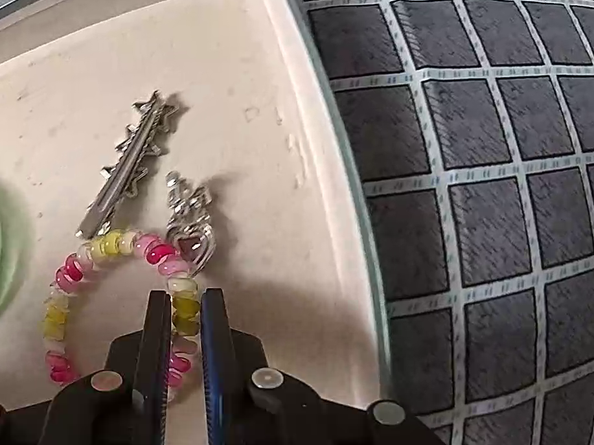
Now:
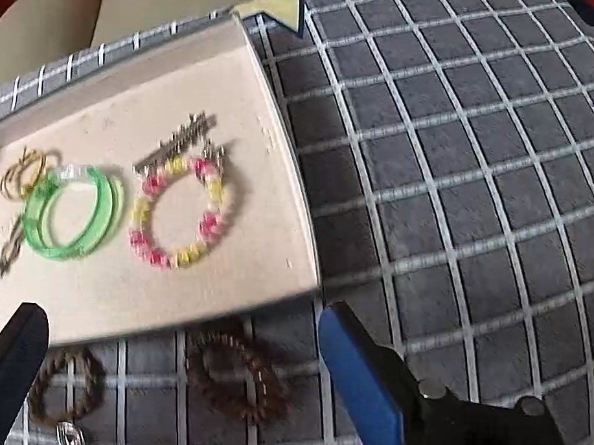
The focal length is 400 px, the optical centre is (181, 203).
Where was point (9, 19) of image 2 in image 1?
out of view
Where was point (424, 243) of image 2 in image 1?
[515, 371]
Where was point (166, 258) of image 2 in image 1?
hidden
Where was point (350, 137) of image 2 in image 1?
[437, 175]
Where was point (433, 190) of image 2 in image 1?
[540, 286]
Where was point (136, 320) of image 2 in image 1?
out of view
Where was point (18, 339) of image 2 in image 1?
on the gripper
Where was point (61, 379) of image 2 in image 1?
out of view
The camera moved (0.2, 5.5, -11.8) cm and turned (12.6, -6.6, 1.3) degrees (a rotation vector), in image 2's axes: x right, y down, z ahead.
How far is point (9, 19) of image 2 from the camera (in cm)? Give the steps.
Same point in image 1: out of view, so can't triangulate
Depth ≈ 65.2 cm
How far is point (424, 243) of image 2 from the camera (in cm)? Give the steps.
Same point in image 1: (515, 371)
Lens distortion: too large to triangulate
Depth ≈ 18.5 cm
